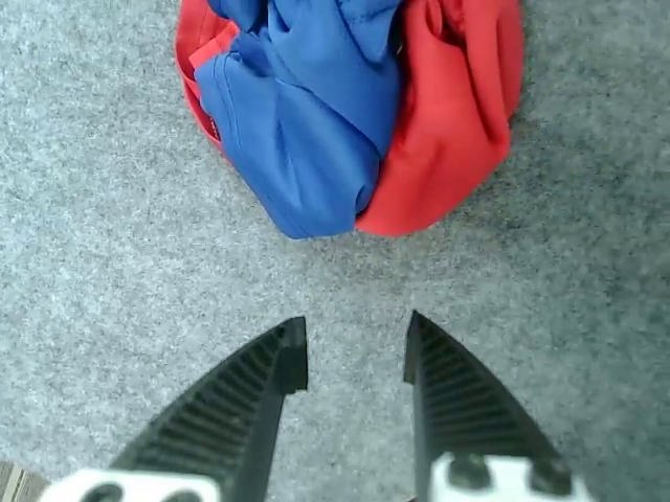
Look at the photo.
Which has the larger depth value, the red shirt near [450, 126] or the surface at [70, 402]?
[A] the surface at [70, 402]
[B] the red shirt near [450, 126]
A
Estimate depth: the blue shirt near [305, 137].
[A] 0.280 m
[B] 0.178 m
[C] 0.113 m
B
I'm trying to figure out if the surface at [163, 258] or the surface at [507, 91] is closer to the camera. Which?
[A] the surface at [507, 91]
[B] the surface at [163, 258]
A
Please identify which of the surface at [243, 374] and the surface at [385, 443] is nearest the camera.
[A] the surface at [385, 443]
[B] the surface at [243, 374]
B
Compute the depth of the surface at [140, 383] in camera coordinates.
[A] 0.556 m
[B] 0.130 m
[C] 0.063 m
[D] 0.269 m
D
